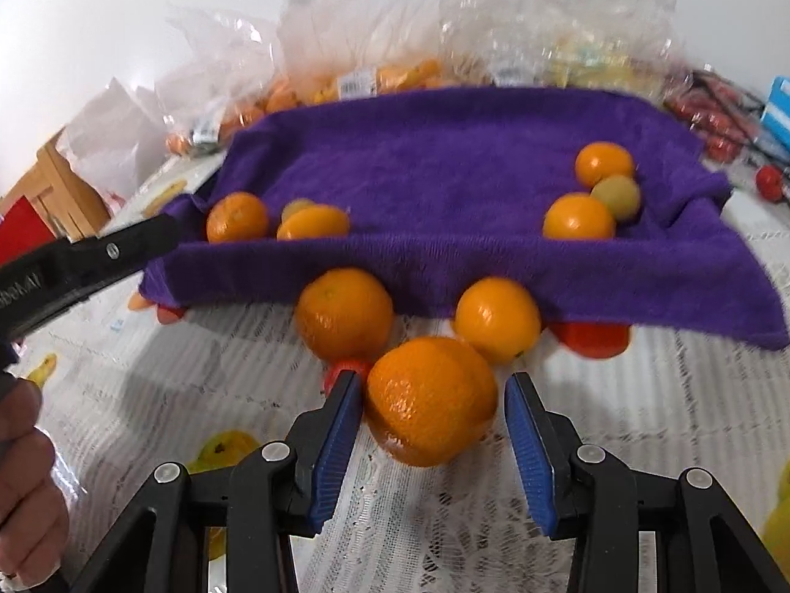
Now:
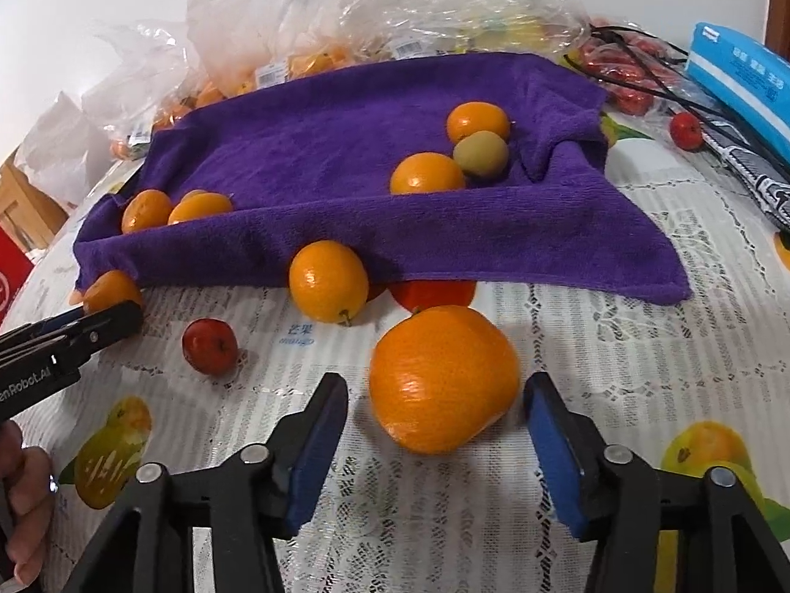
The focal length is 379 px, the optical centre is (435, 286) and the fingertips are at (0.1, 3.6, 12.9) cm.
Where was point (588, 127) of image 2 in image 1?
[720, 184]
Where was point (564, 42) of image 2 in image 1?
[670, 90]
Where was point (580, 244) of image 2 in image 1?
[717, 295]
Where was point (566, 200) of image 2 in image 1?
[718, 257]
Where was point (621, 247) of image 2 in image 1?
[747, 299]
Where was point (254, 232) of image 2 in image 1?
[411, 259]
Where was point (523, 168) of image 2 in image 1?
[652, 214]
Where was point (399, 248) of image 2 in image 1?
[565, 289]
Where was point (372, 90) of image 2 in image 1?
[476, 114]
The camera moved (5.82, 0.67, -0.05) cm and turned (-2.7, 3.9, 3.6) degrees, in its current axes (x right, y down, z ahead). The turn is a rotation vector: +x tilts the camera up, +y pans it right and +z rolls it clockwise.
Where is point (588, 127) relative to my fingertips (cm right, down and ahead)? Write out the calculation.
Match in image 1: (720, 184)
Lens distortion: too large to triangulate
Estimated depth ~ 15.0 cm
Right of the camera ~ 6.9 cm
Down from the camera ~ -7.2 cm
From the fingertips = (right, down, depth) - fingertips = (6.9, -7.2, 15.0) - (0.1, 3.6, 12.9) = (6.8, -10.8, 2.1) cm
Between the fingers? no
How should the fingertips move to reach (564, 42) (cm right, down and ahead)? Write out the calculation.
Match in image 1: (670, 90)
Lens distortion: too large to triangulate
Estimated depth ~ 23.5 cm
Right of the camera ~ 9.9 cm
Down from the camera ~ -18.7 cm
From the fingertips = (right, down, depth) - fingertips = (9.9, -18.7, 23.5) - (0.1, 3.6, 12.9) = (9.8, -22.3, 10.6) cm
Between the fingers? no
